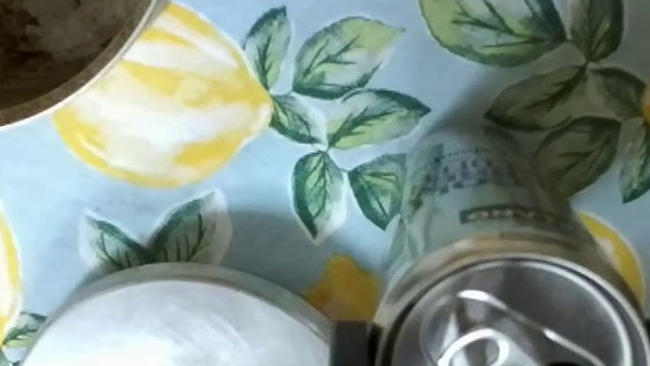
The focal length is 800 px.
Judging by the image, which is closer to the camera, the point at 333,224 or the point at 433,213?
the point at 433,213

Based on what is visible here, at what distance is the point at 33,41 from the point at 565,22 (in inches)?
7.46

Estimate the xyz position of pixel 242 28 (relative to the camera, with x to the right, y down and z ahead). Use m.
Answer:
(-0.029, -0.054, 0.293)

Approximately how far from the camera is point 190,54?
29.7cm

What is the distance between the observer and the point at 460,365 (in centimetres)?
14.6

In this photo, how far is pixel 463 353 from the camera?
146 mm

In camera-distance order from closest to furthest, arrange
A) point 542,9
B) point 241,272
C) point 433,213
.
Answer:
1. point 433,213
2. point 542,9
3. point 241,272

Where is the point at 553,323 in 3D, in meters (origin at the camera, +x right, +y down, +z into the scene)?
(0.043, 0.026, 0.144)

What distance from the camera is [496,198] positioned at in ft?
0.562

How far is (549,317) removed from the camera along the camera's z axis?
0.473 feet

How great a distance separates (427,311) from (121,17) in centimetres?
19.2

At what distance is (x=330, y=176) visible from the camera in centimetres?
30.0

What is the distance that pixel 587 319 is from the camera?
0.471ft

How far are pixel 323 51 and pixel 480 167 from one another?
0.353 ft

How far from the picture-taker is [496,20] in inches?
11.05

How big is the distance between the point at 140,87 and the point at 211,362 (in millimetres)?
106

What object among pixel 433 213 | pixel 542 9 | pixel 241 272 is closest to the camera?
pixel 433 213

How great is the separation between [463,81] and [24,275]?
19.0cm

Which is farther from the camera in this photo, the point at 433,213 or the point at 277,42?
the point at 277,42

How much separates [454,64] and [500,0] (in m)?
0.026

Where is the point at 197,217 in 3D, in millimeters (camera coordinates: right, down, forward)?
(-49, 14, 311)

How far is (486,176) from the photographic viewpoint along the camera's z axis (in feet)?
0.629
